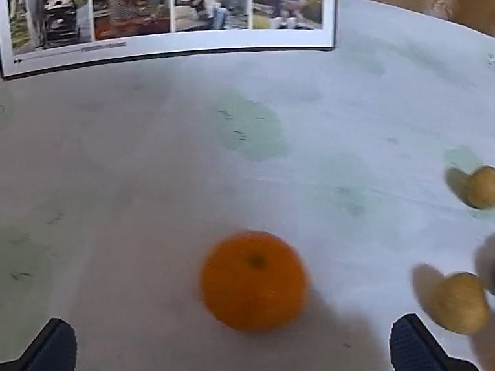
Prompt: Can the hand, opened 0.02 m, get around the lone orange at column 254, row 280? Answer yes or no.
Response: no

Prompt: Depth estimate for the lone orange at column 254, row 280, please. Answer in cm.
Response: 13 cm.

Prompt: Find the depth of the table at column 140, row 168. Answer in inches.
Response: Roughly 8 in.

